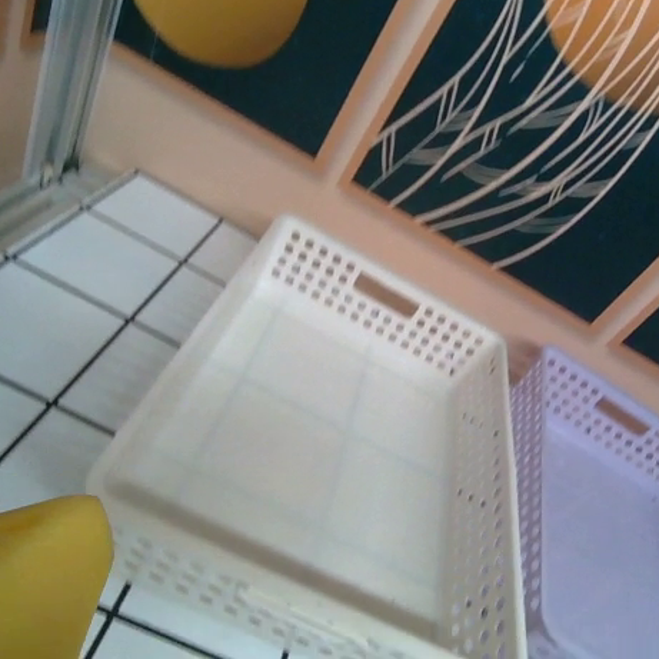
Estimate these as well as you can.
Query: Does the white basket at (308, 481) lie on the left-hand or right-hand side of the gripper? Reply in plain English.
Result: Measured against the claw, the white basket at (308, 481) lies left.
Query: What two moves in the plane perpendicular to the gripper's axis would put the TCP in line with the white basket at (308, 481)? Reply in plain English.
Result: In gripper coordinates, pointing the fingers straight at the white basket at (308, 481) calls for a shift of 5.7 centimetres left and 22.4 centimetres down.
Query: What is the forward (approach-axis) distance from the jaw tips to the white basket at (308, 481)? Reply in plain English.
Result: Measured along the approach axis, the fingertips are short of the white basket at (308, 481) by 25.6 centimetres.
